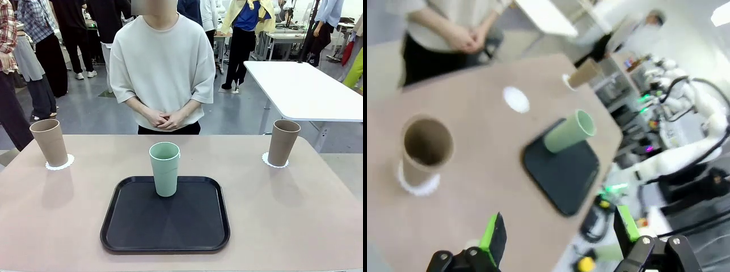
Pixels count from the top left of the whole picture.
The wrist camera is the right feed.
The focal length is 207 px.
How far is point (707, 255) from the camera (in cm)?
212.1
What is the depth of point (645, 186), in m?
2.279
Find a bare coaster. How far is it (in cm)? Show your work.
Position in the image: (515, 99)
Opposite edges: (504, 87), (527, 111)
Apparent span = √((527 - 504)² + (111 - 87)²) = 33 px
True span ≈ 11.2 cm
Distance from the camera = focal length · true span / apparent span = 207 · 11.2 / 33 = 70.3 cm
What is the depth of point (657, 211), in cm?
123.2
